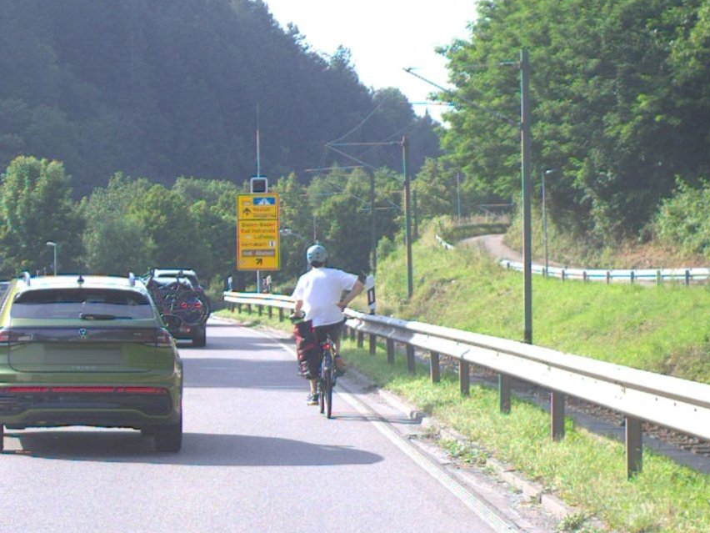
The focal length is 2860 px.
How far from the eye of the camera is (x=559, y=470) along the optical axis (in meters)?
20.0

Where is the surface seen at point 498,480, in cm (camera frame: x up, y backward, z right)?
(-156, -2106, 106)

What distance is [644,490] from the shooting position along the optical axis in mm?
17570

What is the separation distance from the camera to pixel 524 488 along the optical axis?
20.3m

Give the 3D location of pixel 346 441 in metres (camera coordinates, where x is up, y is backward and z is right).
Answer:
(-1.56, -25.69, -0.08)

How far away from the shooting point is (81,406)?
73.9ft

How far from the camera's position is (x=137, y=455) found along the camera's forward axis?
2362 cm

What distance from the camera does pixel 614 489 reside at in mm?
17717

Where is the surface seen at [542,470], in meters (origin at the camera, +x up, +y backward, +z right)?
(-1.46, -20.76, 1.36)

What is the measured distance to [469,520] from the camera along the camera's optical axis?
1776 cm

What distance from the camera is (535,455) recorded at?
21786 millimetres

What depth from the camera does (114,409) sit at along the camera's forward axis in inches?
891
